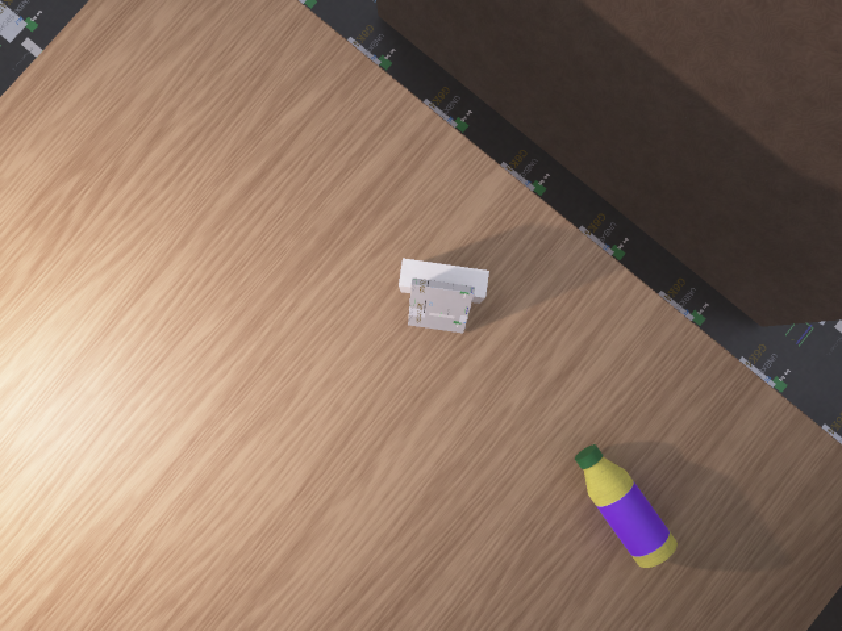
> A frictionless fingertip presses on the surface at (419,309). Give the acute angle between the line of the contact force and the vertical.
65 deg.
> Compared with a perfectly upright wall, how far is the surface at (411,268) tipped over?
90 deg.
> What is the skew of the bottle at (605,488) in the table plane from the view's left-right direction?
55 deg.
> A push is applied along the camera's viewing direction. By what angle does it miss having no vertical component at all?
86 deg.
